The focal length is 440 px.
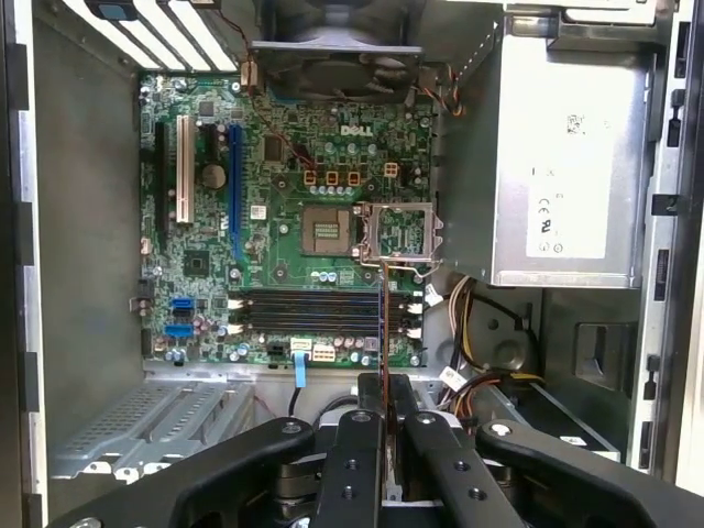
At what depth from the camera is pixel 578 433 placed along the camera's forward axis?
0.857 ft

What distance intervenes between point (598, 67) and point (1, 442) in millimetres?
363

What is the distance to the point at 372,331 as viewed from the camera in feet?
1.221

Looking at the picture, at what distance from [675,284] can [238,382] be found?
332 mm

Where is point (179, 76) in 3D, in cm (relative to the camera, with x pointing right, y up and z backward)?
(-14.3, 15.9, -35.7)

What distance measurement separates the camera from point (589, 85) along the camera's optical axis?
0.731ft

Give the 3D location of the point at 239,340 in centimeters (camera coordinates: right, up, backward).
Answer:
(-9.9, -6.2, -37.7)

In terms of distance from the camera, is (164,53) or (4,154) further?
(164,53)

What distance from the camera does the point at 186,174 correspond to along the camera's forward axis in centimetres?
35.0

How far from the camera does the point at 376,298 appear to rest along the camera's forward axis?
371mm

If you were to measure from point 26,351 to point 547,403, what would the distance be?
0.324 meters

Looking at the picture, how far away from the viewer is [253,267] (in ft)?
1.221

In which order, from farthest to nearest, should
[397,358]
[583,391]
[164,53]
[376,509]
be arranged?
[397,358]
[164,53]
[583,391]
[376,509]

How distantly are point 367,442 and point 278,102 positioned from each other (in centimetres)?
32.1

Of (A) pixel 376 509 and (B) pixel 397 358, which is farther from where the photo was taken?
(B) pixel 397 358

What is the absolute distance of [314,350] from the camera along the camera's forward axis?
369 millimetres

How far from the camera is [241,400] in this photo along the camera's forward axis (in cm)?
35.4

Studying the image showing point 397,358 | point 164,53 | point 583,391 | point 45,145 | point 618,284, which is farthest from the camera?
point 397,358

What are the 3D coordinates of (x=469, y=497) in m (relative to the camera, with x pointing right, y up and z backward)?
(0.021, -0.041, -0.078)

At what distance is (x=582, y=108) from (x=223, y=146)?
0.266 metres

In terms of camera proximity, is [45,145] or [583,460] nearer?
[583,460]

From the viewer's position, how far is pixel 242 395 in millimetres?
365

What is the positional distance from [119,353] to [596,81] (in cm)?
37.2
